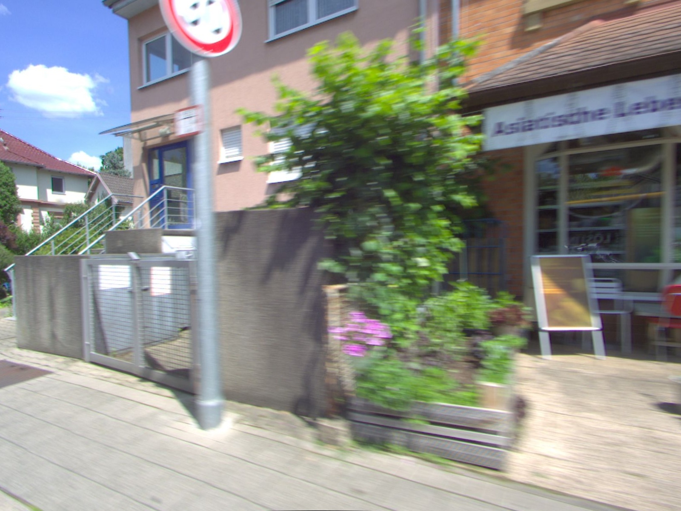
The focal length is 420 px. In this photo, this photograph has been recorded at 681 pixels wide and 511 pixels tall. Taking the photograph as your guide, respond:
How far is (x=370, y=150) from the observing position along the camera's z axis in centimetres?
323

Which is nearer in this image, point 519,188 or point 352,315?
point 352,315

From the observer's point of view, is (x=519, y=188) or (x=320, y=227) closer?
(x=320, y=227)

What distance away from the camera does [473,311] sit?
4.71 m

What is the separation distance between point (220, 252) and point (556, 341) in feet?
15.7

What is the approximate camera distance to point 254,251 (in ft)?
11.4

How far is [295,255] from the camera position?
3.33 m

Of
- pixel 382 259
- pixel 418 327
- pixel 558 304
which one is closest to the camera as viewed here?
pixel 382 259

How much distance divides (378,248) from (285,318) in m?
0.93

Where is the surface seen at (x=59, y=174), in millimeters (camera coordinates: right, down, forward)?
(-21333, -5930, 30690)

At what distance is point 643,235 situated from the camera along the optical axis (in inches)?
226

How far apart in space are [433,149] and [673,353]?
13.0ft

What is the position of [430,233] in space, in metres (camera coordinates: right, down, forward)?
(0.99, -0.24, 4.72)

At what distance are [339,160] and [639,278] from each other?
4.79 metres

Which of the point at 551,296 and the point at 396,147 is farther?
the point at 551,296

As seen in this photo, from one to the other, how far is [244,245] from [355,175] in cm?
109

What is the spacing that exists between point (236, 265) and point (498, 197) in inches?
180

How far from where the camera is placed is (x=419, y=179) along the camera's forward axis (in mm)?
3981

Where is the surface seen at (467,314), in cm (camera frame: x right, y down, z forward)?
(141, 63, 472)

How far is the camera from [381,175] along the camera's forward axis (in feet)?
11.6

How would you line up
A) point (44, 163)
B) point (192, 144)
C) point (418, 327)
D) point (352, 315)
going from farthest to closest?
1. point (44, 163)
2. point (418, 327)
3. point (352, 315)
4. point (192, 144)

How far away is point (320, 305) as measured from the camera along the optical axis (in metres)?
3.23

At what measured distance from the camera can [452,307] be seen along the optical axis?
4425 millimetres
